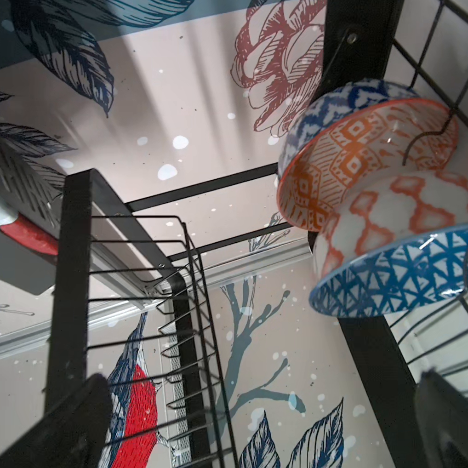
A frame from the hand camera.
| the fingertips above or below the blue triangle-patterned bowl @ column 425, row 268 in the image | below |
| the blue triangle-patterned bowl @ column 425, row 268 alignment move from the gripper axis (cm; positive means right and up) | (11.3, -4.1) |
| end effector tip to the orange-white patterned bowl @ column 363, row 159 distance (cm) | 19.5 |
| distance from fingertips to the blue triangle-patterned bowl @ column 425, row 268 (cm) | 16.3 |
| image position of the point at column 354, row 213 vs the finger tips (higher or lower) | higher |
